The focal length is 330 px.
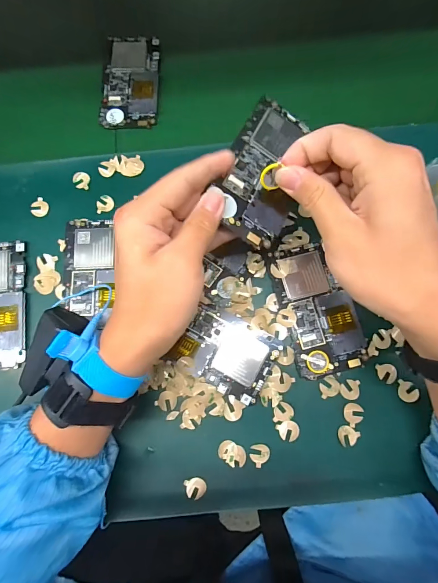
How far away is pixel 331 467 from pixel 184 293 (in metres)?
0.212

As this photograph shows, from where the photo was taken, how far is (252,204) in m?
0.257

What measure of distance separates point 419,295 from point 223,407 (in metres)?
0.188

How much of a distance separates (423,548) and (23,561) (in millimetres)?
431

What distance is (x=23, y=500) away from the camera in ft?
0.694

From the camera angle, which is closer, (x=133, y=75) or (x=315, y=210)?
(x=315, y=210)

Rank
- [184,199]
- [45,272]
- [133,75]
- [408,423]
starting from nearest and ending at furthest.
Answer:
1. [184,199]
2. [408,423]
3. [45,272]
4. [133,75]

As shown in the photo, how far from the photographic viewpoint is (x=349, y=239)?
0.654 feet

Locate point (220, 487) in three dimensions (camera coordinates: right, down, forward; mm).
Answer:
(1, 173, 288)

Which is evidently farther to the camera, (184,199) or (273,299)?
(273,299)

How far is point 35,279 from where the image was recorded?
1.075 feet

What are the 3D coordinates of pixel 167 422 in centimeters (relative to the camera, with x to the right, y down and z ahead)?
(-4.7, 12.0, 29.9)

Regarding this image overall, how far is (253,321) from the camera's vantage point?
12.18 inches

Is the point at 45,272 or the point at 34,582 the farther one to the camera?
the point at 45,272

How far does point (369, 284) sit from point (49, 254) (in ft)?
0.982

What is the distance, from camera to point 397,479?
285 millimetres

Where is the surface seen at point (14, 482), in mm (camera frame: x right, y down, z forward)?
(-135, 127, 217)

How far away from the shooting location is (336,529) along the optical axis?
0.418 m

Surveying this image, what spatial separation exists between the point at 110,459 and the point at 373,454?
225 mm

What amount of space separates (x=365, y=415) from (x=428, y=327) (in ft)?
0.451

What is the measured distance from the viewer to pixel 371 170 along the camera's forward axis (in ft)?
0.610

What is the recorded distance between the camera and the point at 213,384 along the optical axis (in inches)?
11.88

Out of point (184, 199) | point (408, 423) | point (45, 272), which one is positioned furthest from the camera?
point (45, 272)
